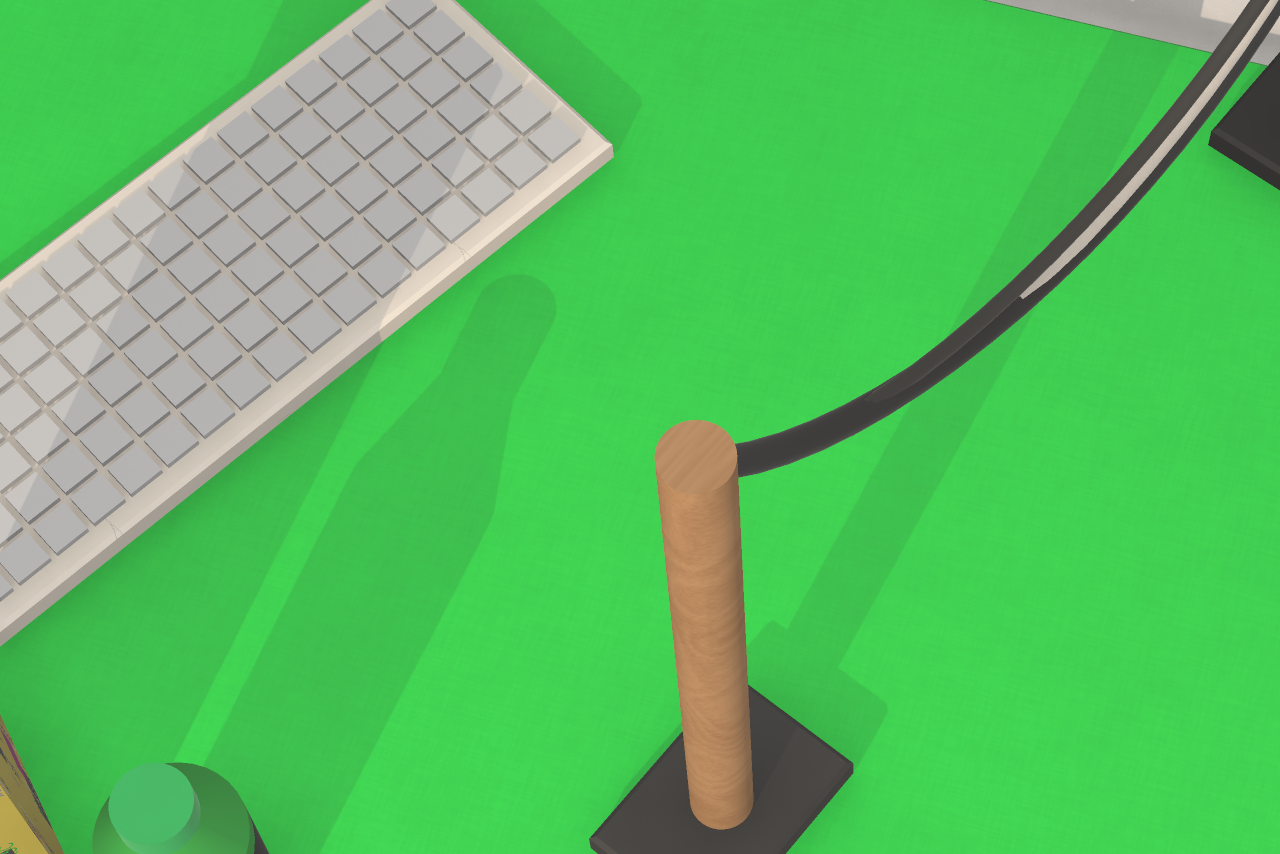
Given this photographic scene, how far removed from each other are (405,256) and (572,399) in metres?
0.094

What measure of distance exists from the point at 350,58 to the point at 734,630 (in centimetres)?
42.8

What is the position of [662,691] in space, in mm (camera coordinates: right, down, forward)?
(9, 104, 1177)

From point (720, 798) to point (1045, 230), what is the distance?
1.004 feet

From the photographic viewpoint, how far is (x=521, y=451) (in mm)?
1228

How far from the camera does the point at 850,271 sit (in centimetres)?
125.8

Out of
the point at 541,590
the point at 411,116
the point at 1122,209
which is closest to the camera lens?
the point at 1122,209

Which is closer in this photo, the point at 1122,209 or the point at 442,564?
the point at 1122,209

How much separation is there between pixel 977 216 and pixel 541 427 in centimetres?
20.7

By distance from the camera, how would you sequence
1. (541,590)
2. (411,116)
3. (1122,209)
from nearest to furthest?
(1122,209), (541,590), (411,116)

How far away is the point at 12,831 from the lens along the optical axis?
1.047 metres

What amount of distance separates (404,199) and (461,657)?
207mm

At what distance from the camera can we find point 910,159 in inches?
50.44

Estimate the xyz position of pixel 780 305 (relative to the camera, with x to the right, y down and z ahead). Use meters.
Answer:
(0.059, -0.051, 1.252)

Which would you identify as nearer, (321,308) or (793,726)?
(793,726)

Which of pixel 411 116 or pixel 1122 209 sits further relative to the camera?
pixel 411 116

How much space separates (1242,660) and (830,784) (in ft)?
0.564

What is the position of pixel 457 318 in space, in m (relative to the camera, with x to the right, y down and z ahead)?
(-0.077, -0.046, 1.257)

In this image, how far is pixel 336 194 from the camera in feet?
4.171

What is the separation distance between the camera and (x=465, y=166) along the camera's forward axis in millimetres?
1271

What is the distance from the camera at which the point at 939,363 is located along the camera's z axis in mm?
1018

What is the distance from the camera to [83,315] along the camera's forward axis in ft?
4.103

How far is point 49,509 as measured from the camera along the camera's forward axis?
1211 mm
